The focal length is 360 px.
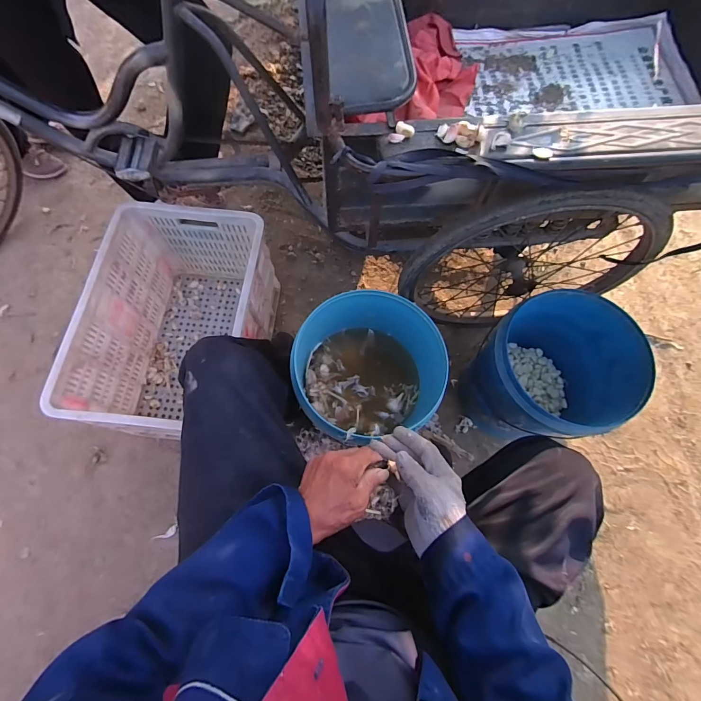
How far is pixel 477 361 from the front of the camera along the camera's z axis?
87.4 cm

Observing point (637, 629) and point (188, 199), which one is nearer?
point (637, 629)

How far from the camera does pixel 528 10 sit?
0.87 m

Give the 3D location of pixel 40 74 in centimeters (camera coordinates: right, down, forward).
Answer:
(-65.2, -58.2, 75.8)

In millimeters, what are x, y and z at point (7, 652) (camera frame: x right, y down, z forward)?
(-744, 655, 779)

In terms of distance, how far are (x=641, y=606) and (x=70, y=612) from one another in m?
1.37

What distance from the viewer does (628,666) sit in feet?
2.85

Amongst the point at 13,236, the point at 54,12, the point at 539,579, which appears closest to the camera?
the point at 539,579

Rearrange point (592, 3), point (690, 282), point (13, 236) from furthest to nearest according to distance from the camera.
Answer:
point (13, 236), point (690, 282), point (592, 3)

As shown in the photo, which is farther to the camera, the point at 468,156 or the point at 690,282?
the point at 690,282

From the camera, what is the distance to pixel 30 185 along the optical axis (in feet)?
4.14

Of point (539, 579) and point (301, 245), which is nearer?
point (539, 579)

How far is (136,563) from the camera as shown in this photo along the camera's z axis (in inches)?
35.15

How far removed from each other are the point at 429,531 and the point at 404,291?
0.58m

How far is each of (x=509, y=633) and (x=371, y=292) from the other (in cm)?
56.5

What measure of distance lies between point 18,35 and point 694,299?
1.74 metres

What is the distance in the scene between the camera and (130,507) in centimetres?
92.0

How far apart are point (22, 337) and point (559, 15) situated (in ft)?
5.52

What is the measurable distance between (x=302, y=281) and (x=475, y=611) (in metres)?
0.95

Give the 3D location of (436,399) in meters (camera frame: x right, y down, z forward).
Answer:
(0.174, 0.099, 0.722)

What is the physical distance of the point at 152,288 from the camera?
3.319 feet

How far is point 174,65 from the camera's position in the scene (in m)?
0.69

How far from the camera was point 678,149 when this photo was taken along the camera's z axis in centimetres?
51.8
